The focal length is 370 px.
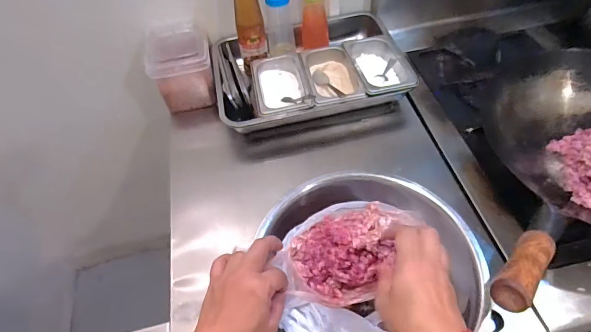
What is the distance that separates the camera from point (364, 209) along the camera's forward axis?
1.632 feet

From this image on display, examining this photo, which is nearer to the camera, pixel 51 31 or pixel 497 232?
pixel 497 232

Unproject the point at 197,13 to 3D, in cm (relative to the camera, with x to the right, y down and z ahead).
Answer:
(-20.7, -32.2, 78.5)

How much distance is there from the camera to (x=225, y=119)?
709mm

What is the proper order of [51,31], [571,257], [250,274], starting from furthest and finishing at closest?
[51,31] → [571,257] → [250,274]

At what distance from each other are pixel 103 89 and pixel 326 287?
1098mm

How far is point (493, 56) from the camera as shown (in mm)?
834

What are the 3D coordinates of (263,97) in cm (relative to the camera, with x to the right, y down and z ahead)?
(-6.5, -13.9, 75.4)

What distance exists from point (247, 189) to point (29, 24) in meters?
0.828

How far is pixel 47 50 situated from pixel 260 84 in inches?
28.17

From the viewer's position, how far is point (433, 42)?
917mm

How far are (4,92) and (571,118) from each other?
4.180 feet

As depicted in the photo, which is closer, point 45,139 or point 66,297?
point 45,139

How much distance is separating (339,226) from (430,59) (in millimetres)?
583

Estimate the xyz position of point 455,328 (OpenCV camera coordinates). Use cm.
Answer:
(14.3, 14.5, 33.2)

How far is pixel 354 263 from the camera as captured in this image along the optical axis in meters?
0.461

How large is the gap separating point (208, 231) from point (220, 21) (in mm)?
472

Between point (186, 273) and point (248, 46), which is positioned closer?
point (186, 273)

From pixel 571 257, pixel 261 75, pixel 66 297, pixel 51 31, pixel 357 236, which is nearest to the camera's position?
pixel 357 236

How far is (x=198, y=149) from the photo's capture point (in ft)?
2.383

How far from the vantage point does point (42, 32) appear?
104.1 centimetres

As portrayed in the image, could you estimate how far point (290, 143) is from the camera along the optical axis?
0.721 meters

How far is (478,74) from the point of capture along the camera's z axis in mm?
816
